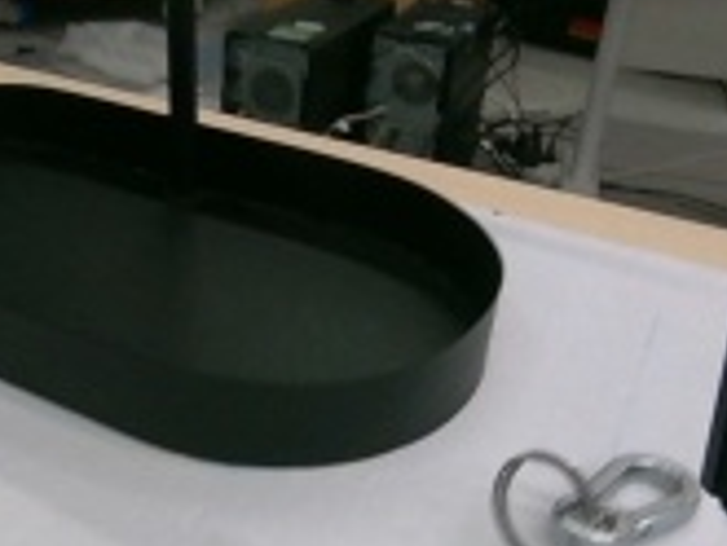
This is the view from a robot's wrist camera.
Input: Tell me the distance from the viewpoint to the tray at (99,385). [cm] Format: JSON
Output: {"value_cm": 26.7}
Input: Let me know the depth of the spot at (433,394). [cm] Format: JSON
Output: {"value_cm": 28.1}
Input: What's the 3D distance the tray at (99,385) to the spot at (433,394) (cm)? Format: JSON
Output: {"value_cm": 9.5}
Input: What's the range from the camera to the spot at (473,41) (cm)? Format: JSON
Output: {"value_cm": 190.2}
